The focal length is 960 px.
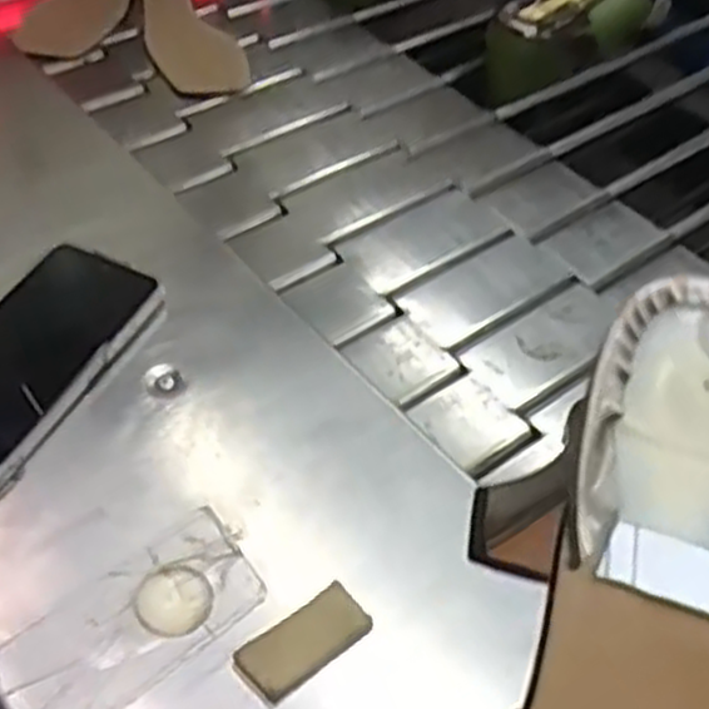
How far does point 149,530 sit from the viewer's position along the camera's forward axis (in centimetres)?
47.9

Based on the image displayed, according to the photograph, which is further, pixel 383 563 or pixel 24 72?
pixel 24 72

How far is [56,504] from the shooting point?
49.3cm

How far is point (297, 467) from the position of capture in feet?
1.685

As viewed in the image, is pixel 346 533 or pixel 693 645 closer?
pixel 693 645

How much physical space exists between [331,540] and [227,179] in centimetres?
36.4

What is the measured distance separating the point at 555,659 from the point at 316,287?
533 millimetres

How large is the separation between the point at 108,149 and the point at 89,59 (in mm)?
211

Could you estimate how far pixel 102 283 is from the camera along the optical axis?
57.3 cm

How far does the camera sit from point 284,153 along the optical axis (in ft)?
2.568

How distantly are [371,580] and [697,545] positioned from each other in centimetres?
31.2

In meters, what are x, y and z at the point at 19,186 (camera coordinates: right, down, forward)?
(-0.230, -0.116, 0.665)

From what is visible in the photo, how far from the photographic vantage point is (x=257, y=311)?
0.597 m

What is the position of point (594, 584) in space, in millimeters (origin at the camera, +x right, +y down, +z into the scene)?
(41, 39, 163)

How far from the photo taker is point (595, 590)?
0.162 metres

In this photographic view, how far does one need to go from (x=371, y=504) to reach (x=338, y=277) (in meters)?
0.229

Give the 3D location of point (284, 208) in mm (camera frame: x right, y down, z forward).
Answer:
(-52, -110, 720)

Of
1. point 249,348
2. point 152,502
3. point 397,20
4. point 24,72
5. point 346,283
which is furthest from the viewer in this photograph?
point 397,20

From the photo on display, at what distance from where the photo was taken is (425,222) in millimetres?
732

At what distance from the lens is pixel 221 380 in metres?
0.553

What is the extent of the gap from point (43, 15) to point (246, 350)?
487 millimetres

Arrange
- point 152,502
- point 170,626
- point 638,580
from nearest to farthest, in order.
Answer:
point 638,580 < point 170,626 < point 152,502

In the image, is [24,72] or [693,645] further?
[24,72]
